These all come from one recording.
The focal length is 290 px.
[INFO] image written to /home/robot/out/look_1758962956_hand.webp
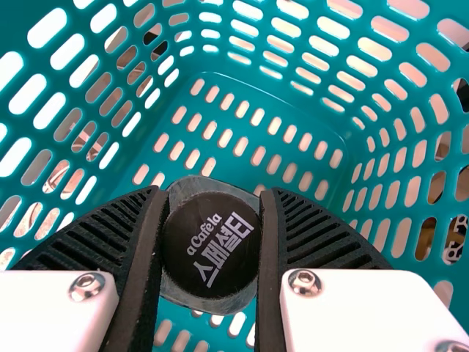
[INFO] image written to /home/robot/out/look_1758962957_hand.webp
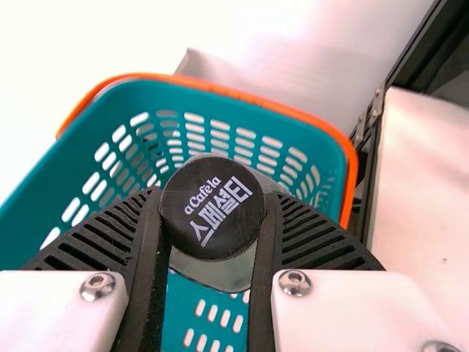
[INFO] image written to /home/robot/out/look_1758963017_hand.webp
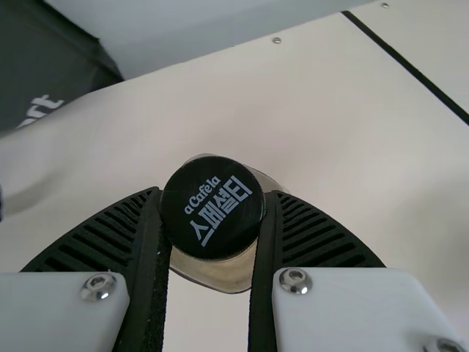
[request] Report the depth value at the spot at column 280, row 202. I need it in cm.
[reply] 11.4 centimetres
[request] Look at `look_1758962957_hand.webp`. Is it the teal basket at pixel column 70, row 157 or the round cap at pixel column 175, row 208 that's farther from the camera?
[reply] the teal basket
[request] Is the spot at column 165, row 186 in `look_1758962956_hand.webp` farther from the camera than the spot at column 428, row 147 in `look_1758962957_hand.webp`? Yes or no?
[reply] no
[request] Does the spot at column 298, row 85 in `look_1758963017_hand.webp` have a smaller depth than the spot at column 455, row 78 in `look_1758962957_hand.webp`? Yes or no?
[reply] no
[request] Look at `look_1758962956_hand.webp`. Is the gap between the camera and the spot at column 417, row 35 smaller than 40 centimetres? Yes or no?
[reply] yes
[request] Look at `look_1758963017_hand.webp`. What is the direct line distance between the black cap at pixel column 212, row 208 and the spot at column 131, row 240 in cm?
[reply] 3.0 centimetres
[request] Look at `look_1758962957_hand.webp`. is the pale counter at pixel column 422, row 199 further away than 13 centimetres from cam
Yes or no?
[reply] yes
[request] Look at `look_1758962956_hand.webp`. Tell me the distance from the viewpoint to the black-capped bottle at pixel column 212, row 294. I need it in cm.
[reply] 10.4 centimetres
